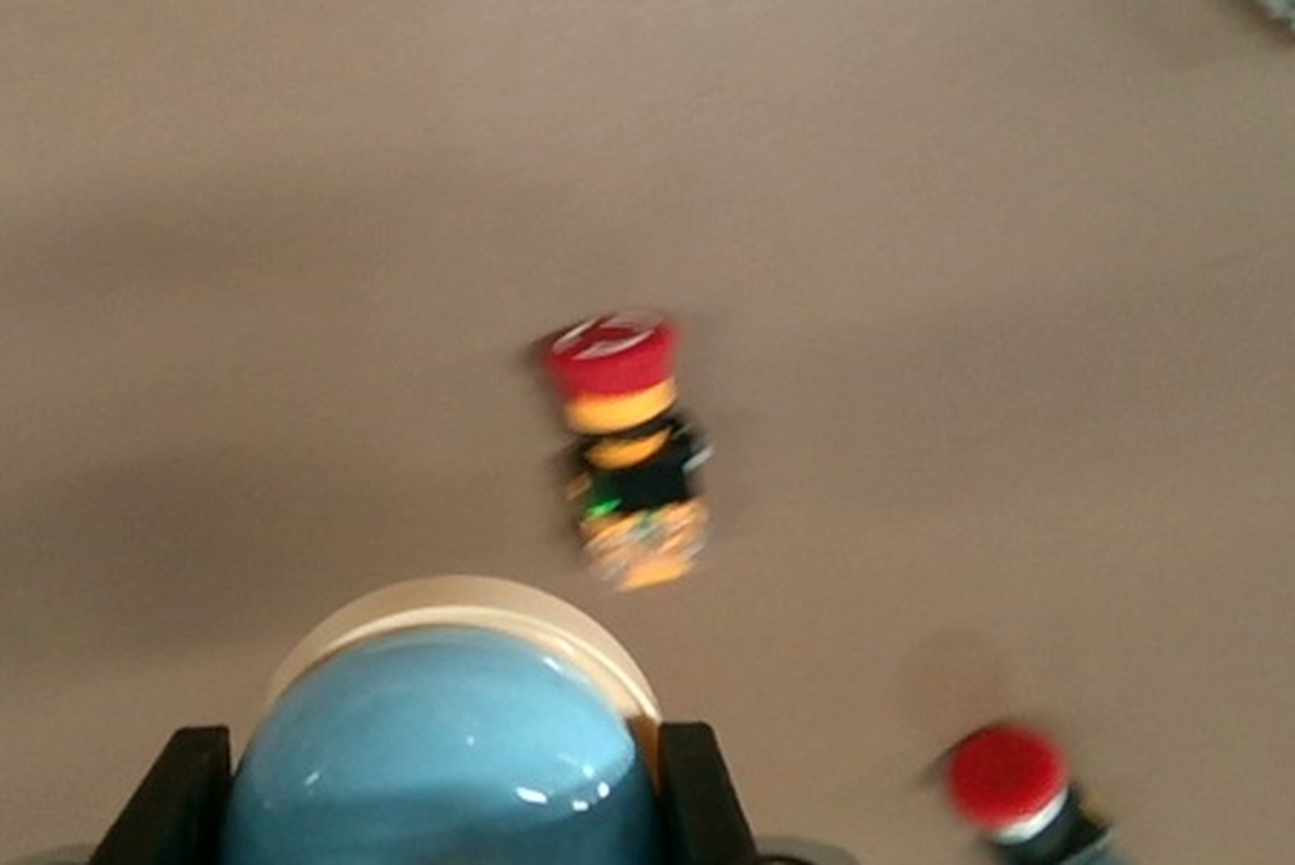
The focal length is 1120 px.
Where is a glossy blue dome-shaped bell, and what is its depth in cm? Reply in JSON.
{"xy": [426, 751], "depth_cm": 12.7}
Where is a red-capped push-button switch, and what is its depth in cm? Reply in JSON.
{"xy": [627, 449], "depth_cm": 32.4}
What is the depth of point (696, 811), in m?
0.130
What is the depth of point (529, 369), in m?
0.343
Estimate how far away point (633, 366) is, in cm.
31.4
